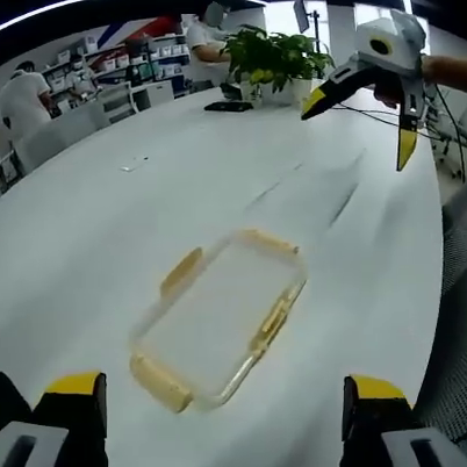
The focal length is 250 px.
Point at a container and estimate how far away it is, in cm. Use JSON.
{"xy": [216, 318], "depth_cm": 22.4}
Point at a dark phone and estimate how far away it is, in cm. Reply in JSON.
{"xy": [224, 105], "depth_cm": 74.1}
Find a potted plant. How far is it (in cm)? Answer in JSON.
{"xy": [279, 63], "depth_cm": 58.9}
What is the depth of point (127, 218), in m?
0.349
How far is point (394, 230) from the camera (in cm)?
27.6
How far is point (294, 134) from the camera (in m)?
0.515
